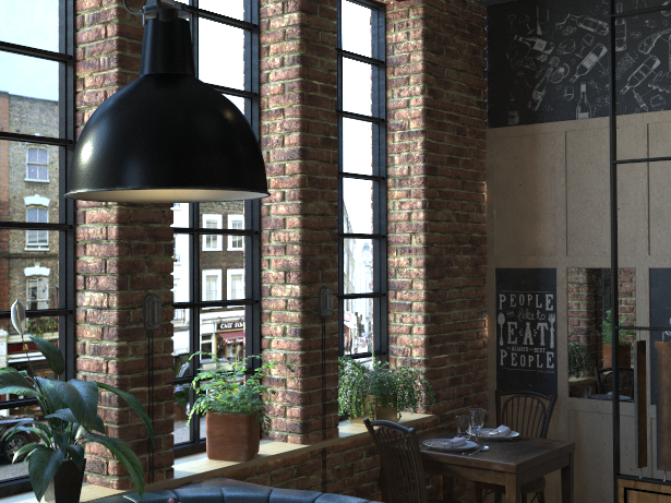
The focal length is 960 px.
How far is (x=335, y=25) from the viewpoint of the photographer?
4.89 m

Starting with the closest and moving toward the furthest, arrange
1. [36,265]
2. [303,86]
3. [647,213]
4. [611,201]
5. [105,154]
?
1. [105,154]
2. [36,265]
3. [611,201]
4. [303,86]
5. [647,213]

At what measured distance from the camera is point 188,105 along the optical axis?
88.7 inches

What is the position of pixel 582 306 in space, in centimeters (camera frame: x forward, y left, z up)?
(600, -143, -32)

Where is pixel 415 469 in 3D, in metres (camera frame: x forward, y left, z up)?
(4.74, -0.37, -1.04)

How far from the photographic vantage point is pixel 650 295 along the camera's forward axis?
5798 mm

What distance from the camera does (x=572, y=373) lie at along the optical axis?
6.03 m

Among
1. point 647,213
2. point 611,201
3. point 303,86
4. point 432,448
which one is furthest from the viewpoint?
point 647,213

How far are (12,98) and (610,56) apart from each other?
7.86ft

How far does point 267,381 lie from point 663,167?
2.61 m

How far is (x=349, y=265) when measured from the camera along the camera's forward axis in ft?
18.1

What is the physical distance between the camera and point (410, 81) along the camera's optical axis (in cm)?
572

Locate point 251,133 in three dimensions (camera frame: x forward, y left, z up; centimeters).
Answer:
(238, 21, 29)

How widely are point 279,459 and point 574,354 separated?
7.53ft

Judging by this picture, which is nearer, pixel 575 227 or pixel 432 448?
pixel 432 448

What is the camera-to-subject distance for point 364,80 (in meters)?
5.68

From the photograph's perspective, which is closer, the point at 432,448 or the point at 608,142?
the point at 432,448

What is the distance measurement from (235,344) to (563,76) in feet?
9.05

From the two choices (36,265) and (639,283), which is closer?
(36,265)

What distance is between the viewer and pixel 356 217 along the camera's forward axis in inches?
220

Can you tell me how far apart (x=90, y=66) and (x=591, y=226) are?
338 cm

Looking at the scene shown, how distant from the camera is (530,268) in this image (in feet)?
20.2

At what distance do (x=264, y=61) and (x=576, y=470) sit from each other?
10.2ft
